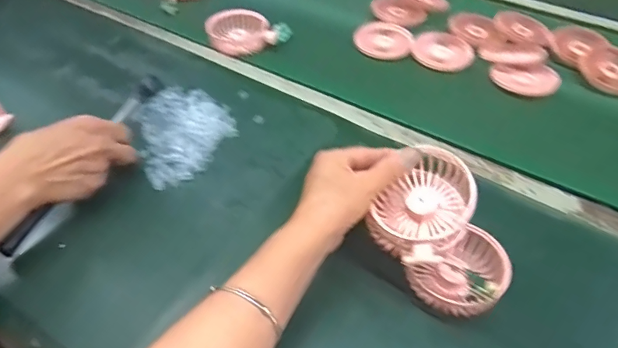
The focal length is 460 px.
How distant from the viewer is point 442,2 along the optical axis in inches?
31.90

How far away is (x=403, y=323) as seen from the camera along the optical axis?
42.0cm

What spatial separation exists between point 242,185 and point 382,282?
18.9 cm

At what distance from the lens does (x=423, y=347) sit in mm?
407

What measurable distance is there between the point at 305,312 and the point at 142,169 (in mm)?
257

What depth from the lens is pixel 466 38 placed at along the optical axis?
2.432ft

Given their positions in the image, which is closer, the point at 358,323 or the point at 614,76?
the point at 358,323

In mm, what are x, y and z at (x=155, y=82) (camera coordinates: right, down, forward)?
(-181, -108, 549)

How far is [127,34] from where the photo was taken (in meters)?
0.723

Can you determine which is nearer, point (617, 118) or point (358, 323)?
point (358, 323)

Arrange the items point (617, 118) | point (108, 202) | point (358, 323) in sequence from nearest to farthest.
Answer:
point (358, 323) < point (108, 202) < point (617, 118)

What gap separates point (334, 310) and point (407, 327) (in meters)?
0.068

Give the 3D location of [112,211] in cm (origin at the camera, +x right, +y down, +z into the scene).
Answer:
(-21.4, 4.0, 50.6)

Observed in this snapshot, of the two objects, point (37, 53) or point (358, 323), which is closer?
point (358, 323)

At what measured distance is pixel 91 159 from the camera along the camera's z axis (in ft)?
1.508

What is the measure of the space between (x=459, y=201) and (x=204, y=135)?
12.14 inches

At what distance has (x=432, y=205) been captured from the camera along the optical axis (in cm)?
40.8

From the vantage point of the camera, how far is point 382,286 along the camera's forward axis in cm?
44.1

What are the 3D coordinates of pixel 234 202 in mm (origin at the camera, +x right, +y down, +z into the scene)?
(-82, 32, 509)

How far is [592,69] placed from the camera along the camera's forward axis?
702 millimetres

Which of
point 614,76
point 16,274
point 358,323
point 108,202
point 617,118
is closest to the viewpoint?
point 358,323

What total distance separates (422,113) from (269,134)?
0.851 feet

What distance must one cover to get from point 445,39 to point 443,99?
106 mm
